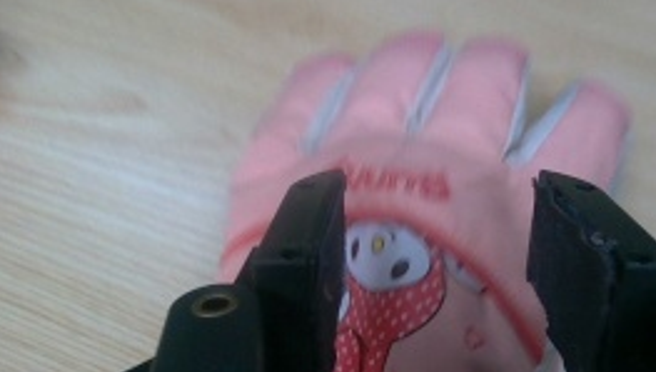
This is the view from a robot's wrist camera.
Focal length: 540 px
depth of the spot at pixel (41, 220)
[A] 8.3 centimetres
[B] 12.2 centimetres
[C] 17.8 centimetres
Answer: [C]
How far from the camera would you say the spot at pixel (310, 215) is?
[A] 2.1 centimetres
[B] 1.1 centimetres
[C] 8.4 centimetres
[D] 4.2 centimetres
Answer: [C]
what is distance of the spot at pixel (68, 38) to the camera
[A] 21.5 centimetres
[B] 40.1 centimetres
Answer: [A]
